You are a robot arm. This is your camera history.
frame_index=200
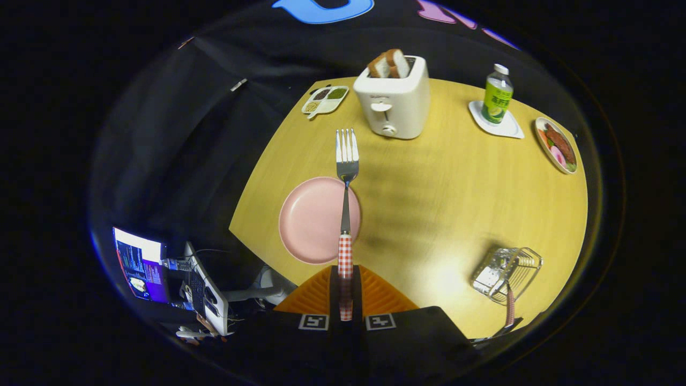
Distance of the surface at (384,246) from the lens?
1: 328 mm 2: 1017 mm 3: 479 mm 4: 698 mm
1
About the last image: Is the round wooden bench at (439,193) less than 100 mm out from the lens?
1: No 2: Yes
1
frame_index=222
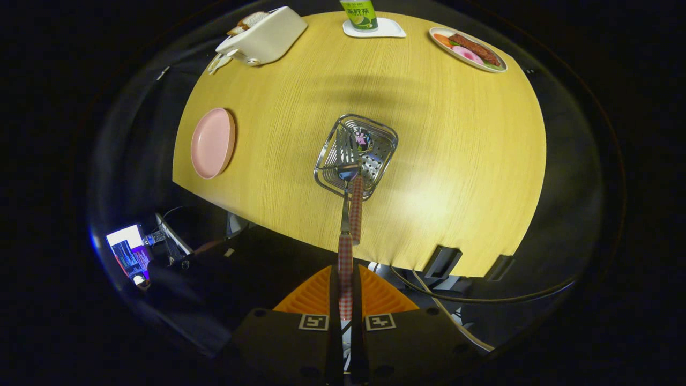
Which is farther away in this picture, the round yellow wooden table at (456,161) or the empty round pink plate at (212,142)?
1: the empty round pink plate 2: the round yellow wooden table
1
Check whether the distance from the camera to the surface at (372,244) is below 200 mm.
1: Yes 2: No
2
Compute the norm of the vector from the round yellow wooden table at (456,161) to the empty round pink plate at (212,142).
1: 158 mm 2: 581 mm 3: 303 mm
2
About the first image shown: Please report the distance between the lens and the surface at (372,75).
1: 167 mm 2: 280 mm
2
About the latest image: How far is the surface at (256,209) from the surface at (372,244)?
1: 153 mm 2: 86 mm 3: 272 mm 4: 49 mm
3
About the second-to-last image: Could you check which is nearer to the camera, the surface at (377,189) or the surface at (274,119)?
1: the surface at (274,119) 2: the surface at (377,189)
2
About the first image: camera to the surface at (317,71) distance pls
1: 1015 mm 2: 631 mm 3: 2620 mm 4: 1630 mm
2
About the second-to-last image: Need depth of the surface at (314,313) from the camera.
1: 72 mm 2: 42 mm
1
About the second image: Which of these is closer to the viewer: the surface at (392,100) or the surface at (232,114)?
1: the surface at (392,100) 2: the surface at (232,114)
1
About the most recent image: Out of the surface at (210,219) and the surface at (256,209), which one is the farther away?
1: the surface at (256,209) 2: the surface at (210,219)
2
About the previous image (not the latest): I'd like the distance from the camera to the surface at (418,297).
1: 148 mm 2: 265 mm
2
